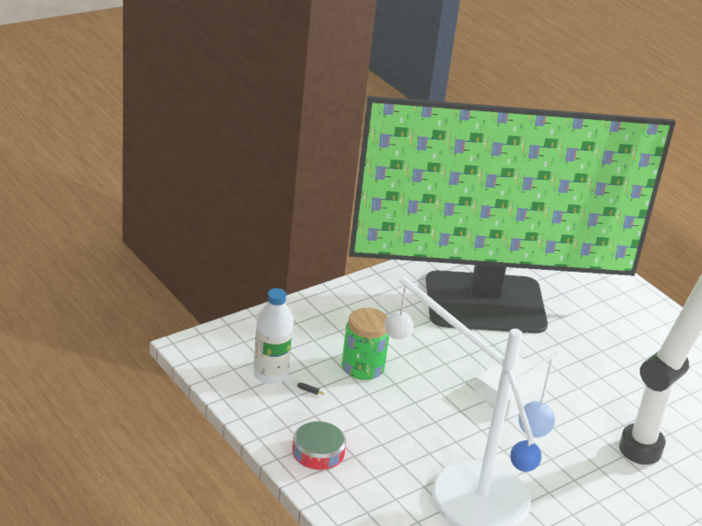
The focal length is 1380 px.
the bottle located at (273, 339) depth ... 2.3 metres
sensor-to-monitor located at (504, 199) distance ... 2.5 metres
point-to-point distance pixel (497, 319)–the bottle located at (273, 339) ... 0.5 metres
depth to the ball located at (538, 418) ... 2.1 metres
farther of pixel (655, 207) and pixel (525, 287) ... pixel (655, 207)
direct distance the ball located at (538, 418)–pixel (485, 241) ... 0.5 metres
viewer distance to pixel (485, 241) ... 2.5 metres
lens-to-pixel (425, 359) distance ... 2.4 metres
